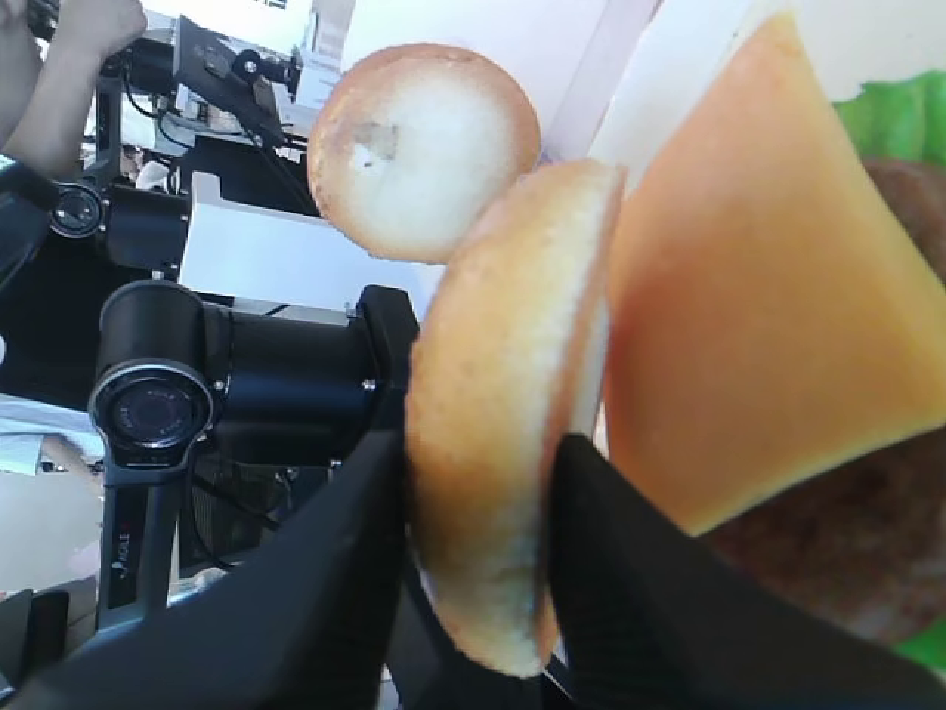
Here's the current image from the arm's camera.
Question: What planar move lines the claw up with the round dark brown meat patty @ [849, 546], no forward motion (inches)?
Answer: right by 2.6 / down by 0.5

